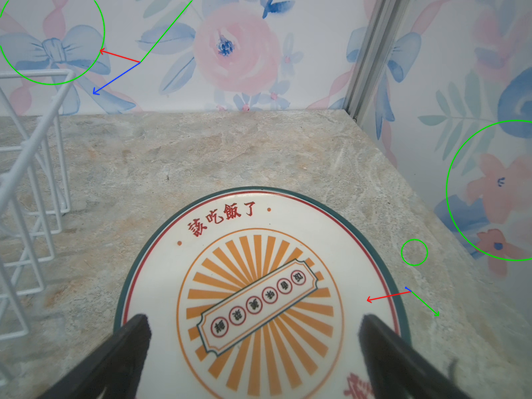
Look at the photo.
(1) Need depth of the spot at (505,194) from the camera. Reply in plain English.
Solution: 252mm, roughly.
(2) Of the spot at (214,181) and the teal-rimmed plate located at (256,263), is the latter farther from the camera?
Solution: no
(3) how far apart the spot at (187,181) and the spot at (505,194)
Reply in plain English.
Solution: Estimated: 351mm.
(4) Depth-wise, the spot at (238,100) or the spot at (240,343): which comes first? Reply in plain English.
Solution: The spot at (240,343) is nearer.
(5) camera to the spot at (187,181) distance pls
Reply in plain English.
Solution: Somewhere near 267mm.
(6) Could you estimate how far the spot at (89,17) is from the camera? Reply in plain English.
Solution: 302mm from the camera.
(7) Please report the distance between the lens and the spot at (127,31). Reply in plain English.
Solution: 322mm or so.
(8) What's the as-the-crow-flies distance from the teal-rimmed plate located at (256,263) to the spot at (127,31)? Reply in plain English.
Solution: Somewhere around 374mm.
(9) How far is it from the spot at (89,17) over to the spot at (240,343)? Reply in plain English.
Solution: About 430mm.
